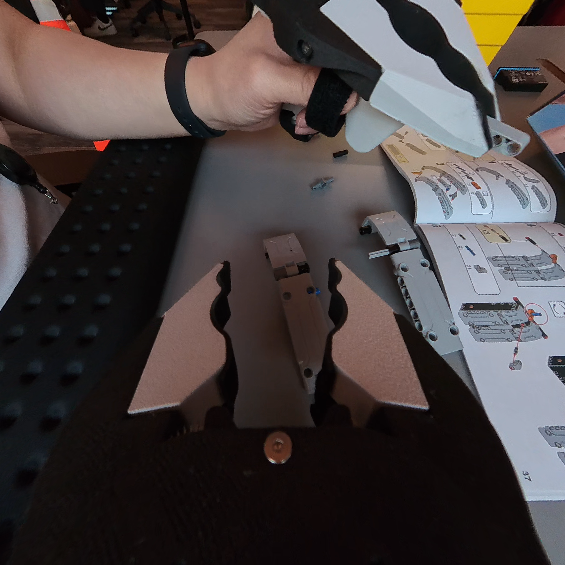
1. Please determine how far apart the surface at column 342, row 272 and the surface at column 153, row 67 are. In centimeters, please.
Close to 23.2 cm.
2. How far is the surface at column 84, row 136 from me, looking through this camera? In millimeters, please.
The camera is 246 mm from the surface at column 84, row 136.
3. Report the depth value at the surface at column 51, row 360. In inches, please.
5.4 in or so.
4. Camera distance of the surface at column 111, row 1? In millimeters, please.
Roughly 2525 mm.
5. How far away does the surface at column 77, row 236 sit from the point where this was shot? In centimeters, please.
Somewhere near 18.4 cm.
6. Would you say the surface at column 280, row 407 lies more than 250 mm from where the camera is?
no
